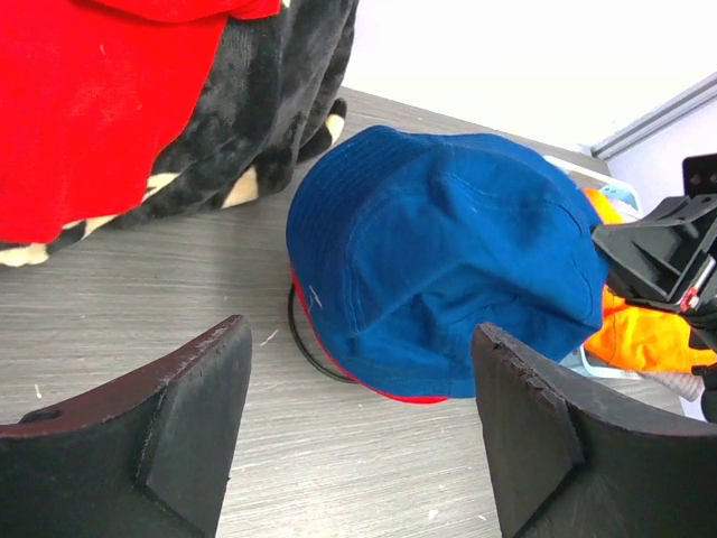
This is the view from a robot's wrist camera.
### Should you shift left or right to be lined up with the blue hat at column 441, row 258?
Right, I think.

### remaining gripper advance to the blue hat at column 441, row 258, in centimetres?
8.7cm from the fingertips.

